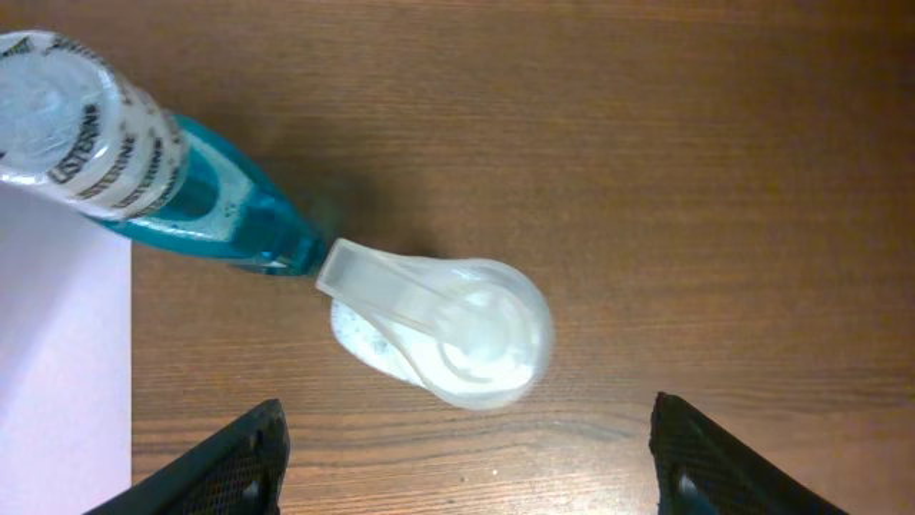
Can you tell me the distance from the gripper's fingers to the blue bottle seen at (119, 158)?
Around 8.8 cm to the blue bottle seen at (119, 158).
